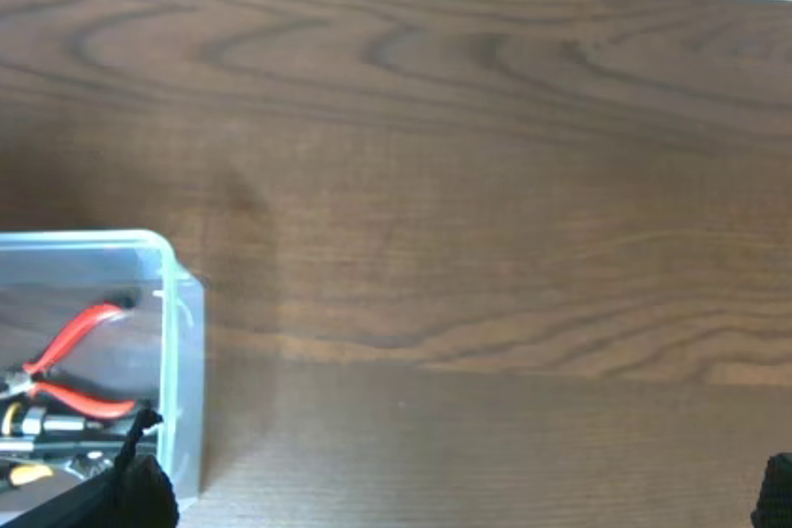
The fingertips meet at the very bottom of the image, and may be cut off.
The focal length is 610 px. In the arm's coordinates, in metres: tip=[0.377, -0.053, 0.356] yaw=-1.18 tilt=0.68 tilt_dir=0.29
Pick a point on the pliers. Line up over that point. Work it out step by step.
Pliers: pixel (23, 383)
Spot straight below the gripper: (421, 448)
Error right in the picture ≈ -0.276 m
Error up in the picture ≈ 0.042 m
Picture right, in the arm's axes = (cos(yaw), sin(yaw)) = (cos(-1.18), sin(-1.18)) = (0.381, -0.925)
Picture up, in the arm's axes = (-sin(yaw), cos(yaw)) = (0.925, 0.381)
Move = error right × picture right + error up × picture up = -0.276 × (0.381, -0.925) + 0.042 × (0.925, 0.381) = (-0.066, 0.271) m
Target = tip + move = (0.377, -0.053) + (-0.066, 0.271) = (0.311, 0.218) m
Length of the move = √((-0.066)² + 0.271²) = 0.279 m
Lined up before the move (within 0.02 m)? 0.279 ≥ 0.02, so no
